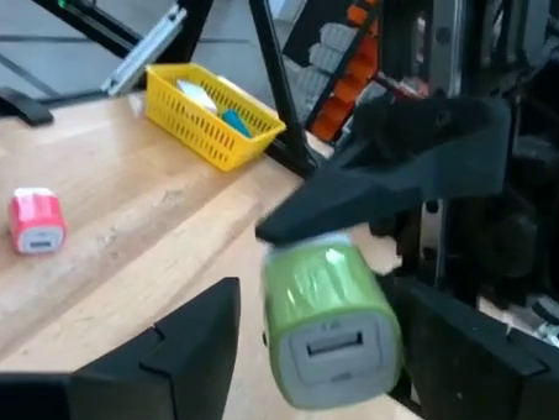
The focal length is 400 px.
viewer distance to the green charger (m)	0.086
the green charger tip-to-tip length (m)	0.041
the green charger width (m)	0.028
